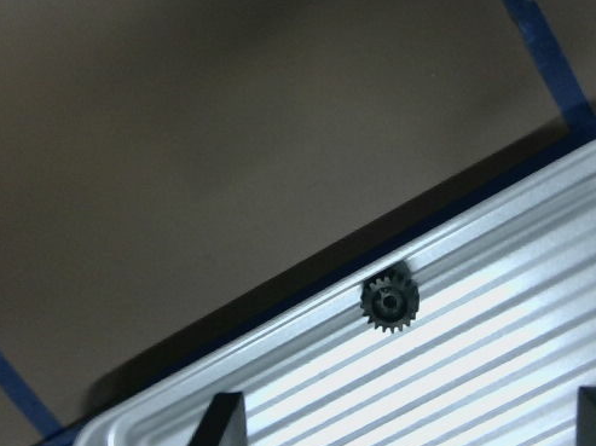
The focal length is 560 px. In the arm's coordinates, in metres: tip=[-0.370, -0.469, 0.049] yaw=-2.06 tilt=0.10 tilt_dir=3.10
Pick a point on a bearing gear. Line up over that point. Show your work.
Bearing gear: pixel (389, 297)
Where the gripper would land: (393, 332)
Gap right in the image ≈ -0.002 m
Gap up in the image ≈ 0.012 m
Image right, in the arm's axes = (cos(yaw), sin(yaw)) = (cos(-2.06), sin(-2.06)) = (-0.470, -0.883)
Image up, in the arm's axes = (-sin(yaw), cos(yaw)) = (0.883, -0.470)
Move = gap right * image right + gap up * image up = -0.002 * (-0.470, -0.883) + 0.012 * (0.883, -0.470) = (0.012, -0.004) m
Target = tip + move = (-0.370, -0.469) + (0.012, -0.004) = (-0.358, -0.473) m
Distance to move = sqrt(0.012^2 + (-0.004)^2) = 0.013 m
Lined up already (within 0.02 m)? 0.013 < 0.02, so yes
